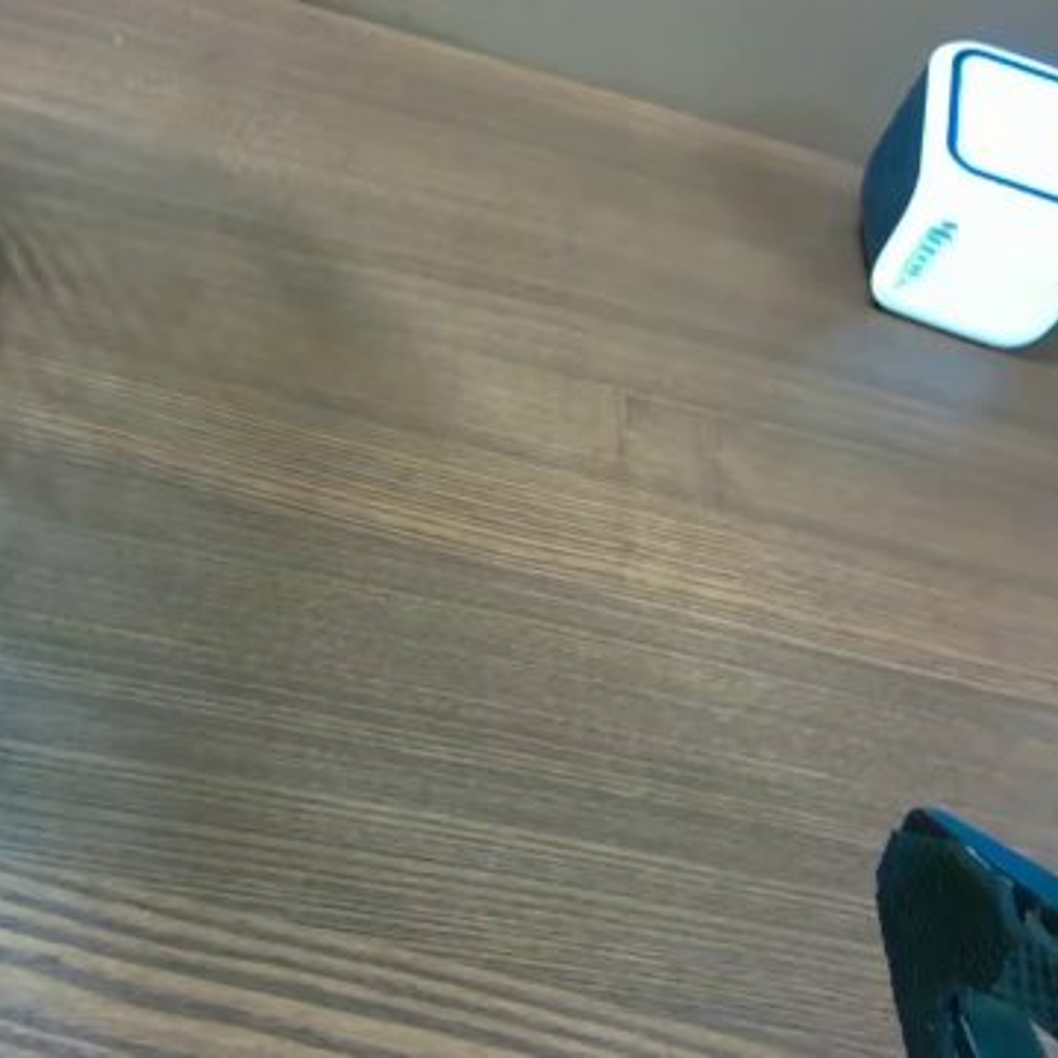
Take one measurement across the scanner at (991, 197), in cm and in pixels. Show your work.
Physical size ≈ 14.1 cm
Edge pixels: (945, 330), (1039, 63)
Size in pixels = sqrt((1039 - 945)^2 + (330 - 63)^2) = 283 px
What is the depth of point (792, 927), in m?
0.238
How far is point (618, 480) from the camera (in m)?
0.333
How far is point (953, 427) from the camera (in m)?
0.398
